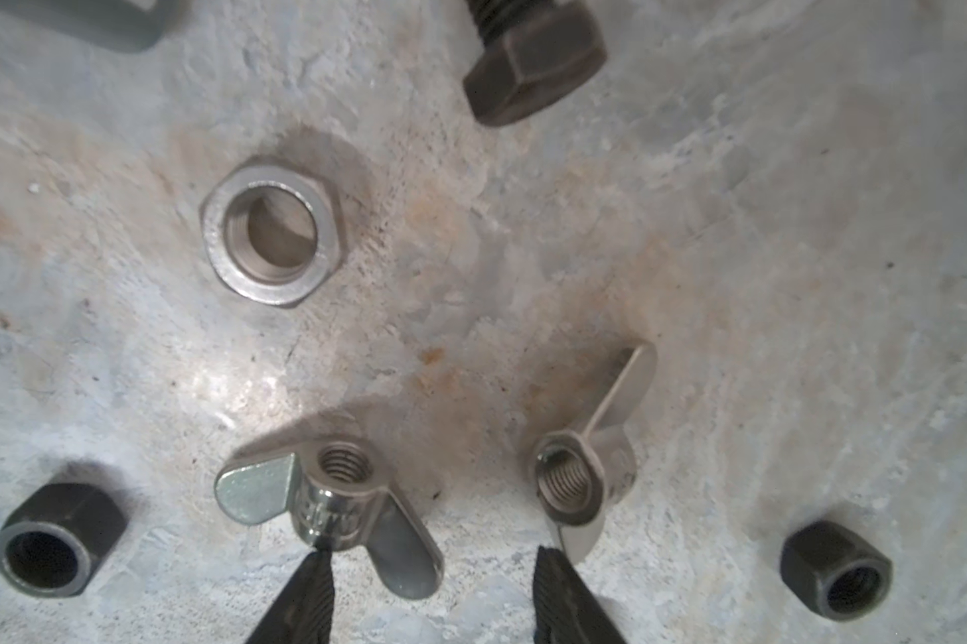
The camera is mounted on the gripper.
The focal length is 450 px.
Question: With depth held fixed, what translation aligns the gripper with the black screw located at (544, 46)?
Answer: 1.8 cm to the right, 9.2 cm up

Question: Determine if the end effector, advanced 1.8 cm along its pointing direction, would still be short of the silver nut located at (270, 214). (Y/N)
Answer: Y

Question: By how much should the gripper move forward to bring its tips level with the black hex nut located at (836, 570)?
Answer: About 1.2 cm

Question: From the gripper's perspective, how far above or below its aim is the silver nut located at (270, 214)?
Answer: 6.5 cm up

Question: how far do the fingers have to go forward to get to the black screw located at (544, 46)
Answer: About 1.6 cm

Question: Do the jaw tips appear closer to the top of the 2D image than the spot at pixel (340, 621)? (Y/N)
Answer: Y

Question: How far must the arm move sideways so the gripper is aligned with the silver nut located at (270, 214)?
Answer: 3.2 cm to the left

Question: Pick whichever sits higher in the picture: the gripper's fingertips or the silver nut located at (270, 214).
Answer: The silver nut located at (270, 214)

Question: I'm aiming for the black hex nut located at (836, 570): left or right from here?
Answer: Right

